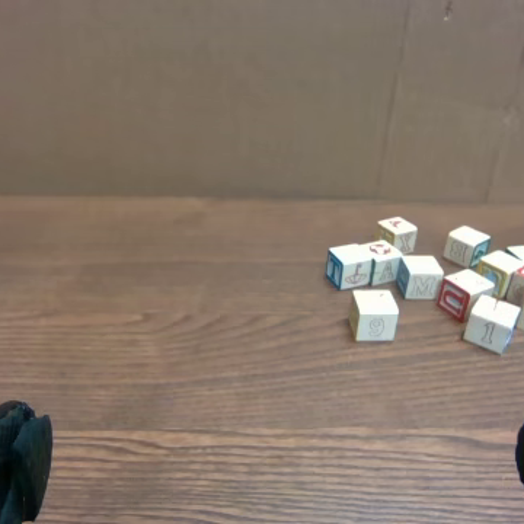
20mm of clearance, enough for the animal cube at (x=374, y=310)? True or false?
False.
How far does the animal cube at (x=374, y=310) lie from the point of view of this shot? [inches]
It's 14.2in away.
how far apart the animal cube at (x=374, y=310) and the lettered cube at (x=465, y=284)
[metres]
About 0.089m apart.
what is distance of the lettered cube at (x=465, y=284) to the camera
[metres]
It's about 0.390m away.
